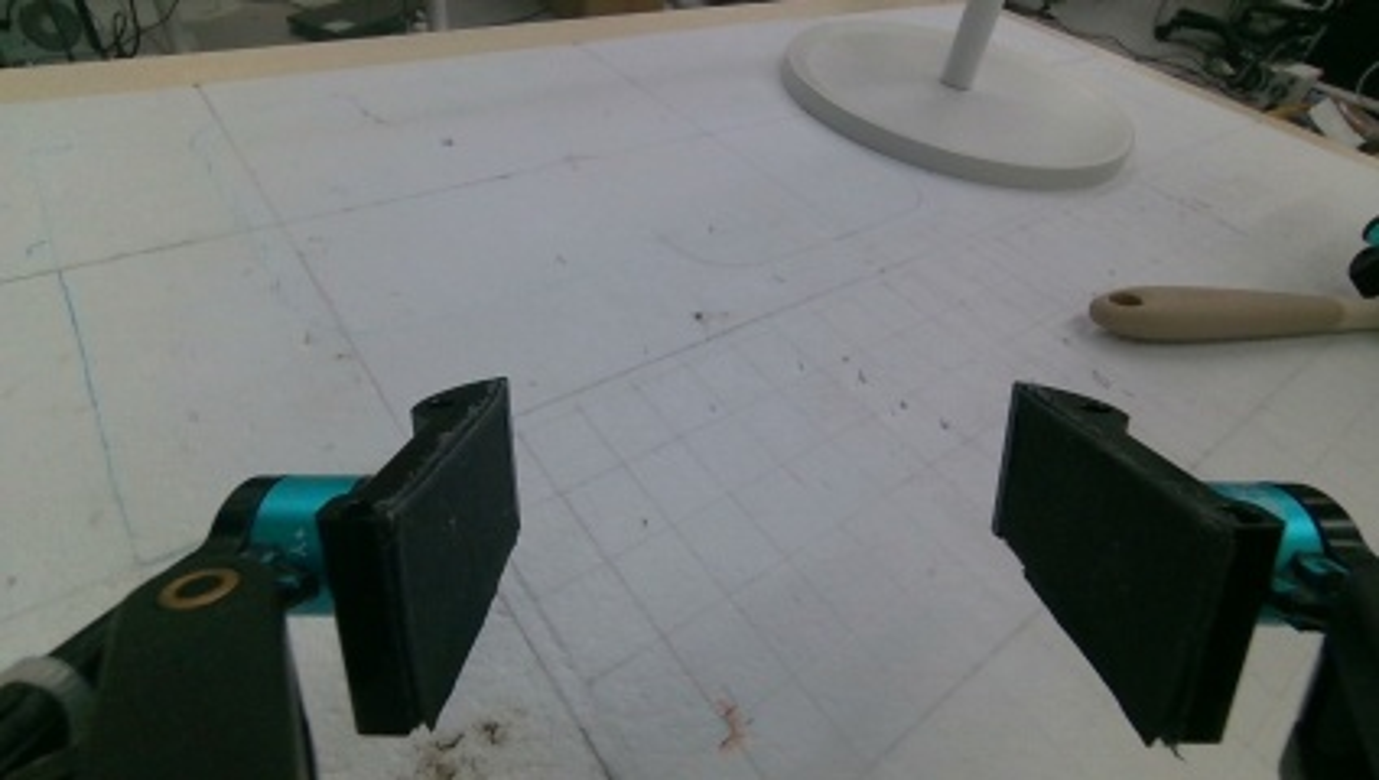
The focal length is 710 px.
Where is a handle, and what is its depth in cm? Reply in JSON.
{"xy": [1221, 310], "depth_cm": 27.5}
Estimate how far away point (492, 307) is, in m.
0.240
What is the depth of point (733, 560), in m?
0.181
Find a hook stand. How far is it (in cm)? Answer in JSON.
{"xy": [957, 105], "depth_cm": 39.8}
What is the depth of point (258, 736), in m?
0.047
